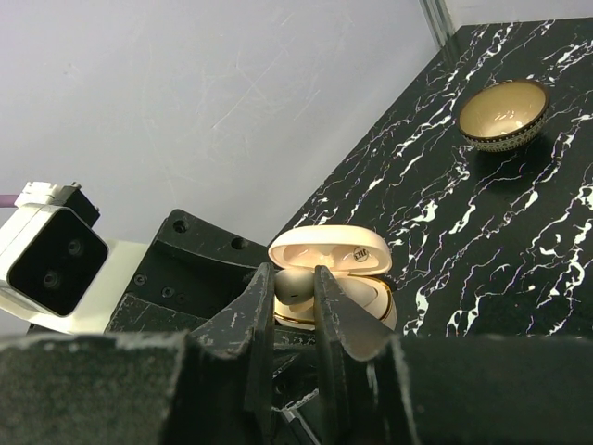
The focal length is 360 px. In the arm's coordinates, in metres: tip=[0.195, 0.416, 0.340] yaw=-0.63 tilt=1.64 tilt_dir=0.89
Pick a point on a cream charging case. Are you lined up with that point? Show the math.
Cream charging case: at (355, 254)
Spot straight below the gripper: (492, 444)
Offset right in the picture ≈ 0.022 m (measured in the arm's xy plane; from this camera angle, the point appears left of the landing spot)
Offset up in the picture ≈ 0.006 m
Picture right, in the arm's axes = (cos(yaw), sin(yaw)) = (cos(-0.63), sin(-0.63)) = (0.808, -0.589)
Picture up, in the arm's axes = (-sin(yaw), cos(yaw)) = (0.589, 0.808)
Move = offset right · picture right + offset up · picture up = 0.022 · (0.808, -0.589) + 0.006 · (0.589, 0.808) = (0.021, -0.008) m
Target = tip + move = (0.195, 0.416) + (0.021, -0.008) = (0.216, 0.408) m
Length of the move = √(0.021² + (-0.008)²) = 0.022 m
Lined up (within 0.02 m)? 0.022 ≥ 0.02, so no
